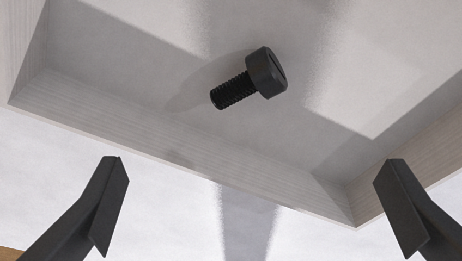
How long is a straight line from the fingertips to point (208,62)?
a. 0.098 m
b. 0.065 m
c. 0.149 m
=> a
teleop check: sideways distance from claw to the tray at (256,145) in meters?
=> 0.013 m to the right
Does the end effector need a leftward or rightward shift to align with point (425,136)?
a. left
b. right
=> b
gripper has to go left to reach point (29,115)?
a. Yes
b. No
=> a
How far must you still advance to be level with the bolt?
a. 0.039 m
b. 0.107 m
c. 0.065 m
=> c
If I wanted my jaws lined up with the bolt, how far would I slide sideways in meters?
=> 0.008 m to the right
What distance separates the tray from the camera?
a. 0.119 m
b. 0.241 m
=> b
